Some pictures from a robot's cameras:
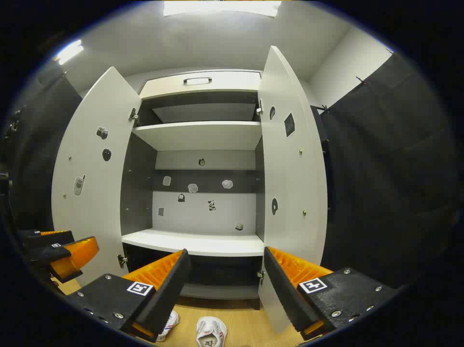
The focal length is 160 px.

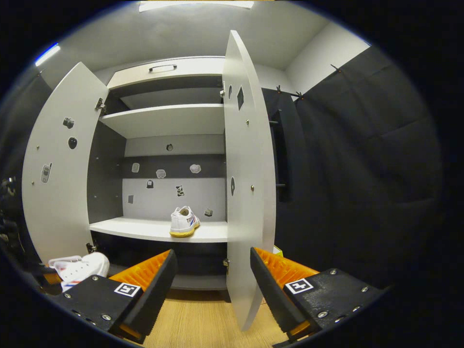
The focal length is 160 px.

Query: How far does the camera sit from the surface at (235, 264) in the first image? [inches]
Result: The surface at (235, 264) in the first image sits about 23.1 inches away.
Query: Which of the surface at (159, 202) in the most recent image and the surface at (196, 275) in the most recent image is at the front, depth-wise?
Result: The closer one is the surface at (196, 275) in the most recent image.
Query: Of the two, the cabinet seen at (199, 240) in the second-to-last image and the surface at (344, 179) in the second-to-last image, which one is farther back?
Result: The surface at (344, 179) in the second-to-last image, it's more distant.
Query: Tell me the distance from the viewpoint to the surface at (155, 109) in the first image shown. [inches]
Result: Looks like 23.2 inches.
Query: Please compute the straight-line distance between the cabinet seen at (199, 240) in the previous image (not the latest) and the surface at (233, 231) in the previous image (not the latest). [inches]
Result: About 8.1 inches apart.
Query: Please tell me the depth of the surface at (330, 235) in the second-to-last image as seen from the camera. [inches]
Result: About 30.4 inches.
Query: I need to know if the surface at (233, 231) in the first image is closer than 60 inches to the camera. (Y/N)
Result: Y
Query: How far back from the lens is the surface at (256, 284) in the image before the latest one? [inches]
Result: Looks like 16.3 inches.
